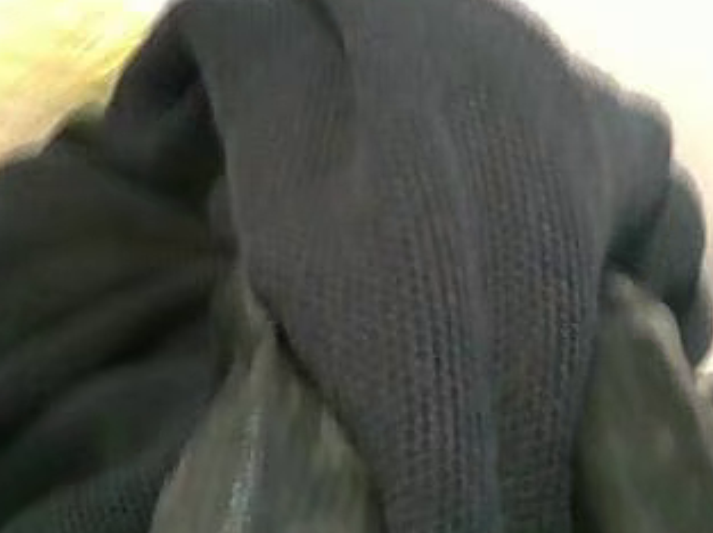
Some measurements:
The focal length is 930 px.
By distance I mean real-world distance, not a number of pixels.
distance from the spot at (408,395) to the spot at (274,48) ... 1.5 in.
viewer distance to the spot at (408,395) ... 2.4 in.
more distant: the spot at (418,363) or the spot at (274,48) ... The spot at (274,48).
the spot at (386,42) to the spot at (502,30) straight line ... 0.4 in.
